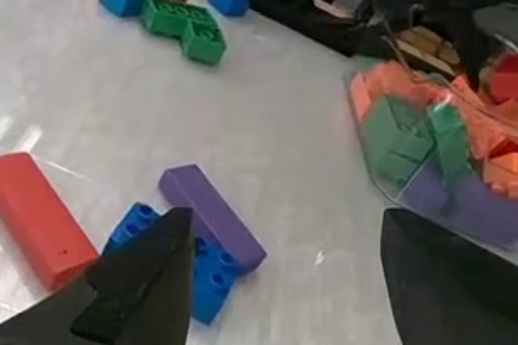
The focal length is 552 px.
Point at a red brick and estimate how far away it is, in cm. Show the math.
Pixel: (36, 218)
Edge pixels: (9, 233), (59, 198)
Size in the image = sqrt((59 - 9)^2 + (233 - 198)^2) = 61 px
True size ≈ 2.8 cm
Depth = focal length * true size / size in the image = 552 * 2.8 / 61 = 25.3 cm
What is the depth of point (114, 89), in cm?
40.1
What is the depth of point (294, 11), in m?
0.656
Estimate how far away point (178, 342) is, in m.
0.089
